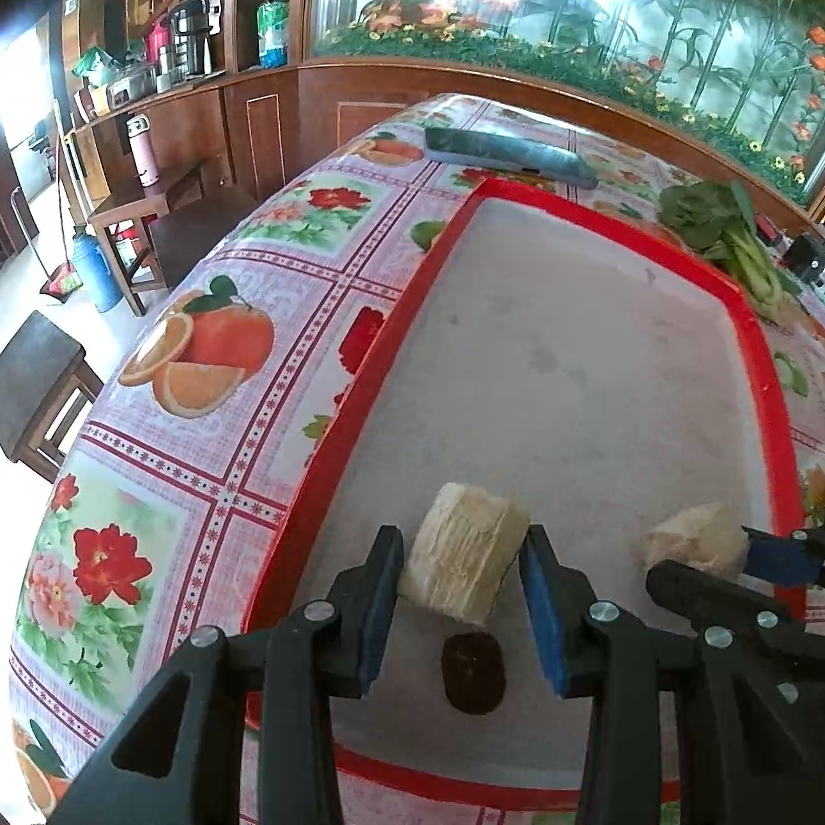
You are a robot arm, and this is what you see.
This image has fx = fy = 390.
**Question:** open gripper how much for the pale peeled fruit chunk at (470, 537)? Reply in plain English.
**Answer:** Approximately 2.7 centimeters.

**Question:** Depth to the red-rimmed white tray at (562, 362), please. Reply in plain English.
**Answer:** It's about 18.3 centimeters away.

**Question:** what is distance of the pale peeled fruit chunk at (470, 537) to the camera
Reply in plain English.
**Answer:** Maybe 10.4 centimeters.

